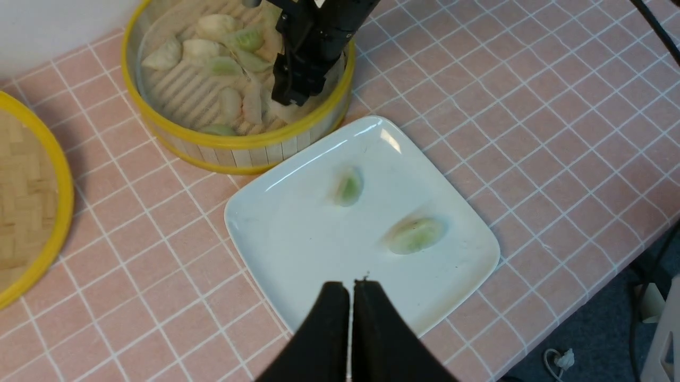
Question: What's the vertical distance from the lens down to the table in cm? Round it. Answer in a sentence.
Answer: The camera is 49 centimeters above the table.

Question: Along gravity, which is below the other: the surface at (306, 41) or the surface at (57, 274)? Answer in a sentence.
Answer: The one that's lower is the surface at (57, 274).

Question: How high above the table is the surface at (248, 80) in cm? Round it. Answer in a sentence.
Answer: The surface at (248, 80) is 3 centimeters above the table.

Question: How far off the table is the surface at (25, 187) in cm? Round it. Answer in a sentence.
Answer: Measured up from the table, the surface at (25, 187) is at 2 centimeters.

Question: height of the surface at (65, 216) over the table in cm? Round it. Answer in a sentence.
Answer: Relative to the table, the height of the surface at (65, 216) is 2 centimeters.

